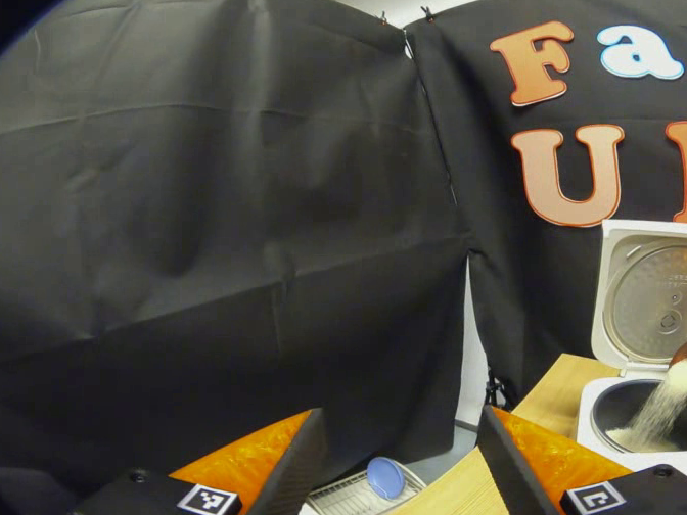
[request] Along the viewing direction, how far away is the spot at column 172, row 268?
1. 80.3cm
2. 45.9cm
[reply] 2
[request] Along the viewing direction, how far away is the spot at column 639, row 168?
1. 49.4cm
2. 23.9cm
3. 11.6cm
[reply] 1
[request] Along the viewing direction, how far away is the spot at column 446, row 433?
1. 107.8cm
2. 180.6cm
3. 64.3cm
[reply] 1
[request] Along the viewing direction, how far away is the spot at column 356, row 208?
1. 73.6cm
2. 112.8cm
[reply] 1
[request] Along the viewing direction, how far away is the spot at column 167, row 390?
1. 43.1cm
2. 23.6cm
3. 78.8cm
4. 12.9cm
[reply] 1
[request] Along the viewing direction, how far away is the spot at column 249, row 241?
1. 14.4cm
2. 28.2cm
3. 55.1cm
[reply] 3
